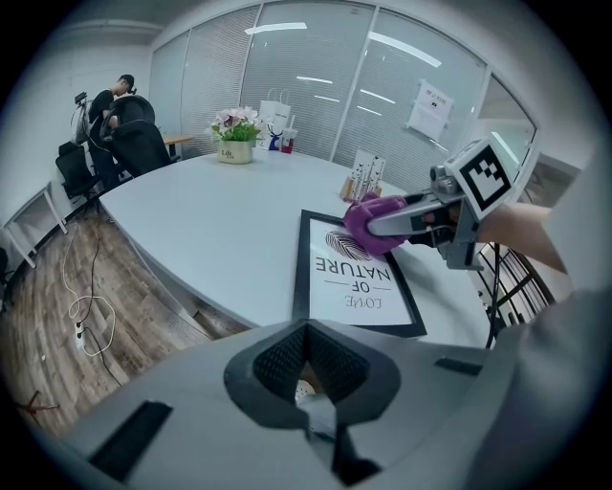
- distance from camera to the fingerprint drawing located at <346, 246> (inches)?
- Around 8.4 in.
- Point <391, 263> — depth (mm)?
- Around 206 mm.
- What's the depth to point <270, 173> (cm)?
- Around 40.5 cm.
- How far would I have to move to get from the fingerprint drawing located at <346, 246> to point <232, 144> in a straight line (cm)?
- Around 48.4 cm.
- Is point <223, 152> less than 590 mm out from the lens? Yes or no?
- Yes.
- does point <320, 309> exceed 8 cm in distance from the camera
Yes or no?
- Yes.
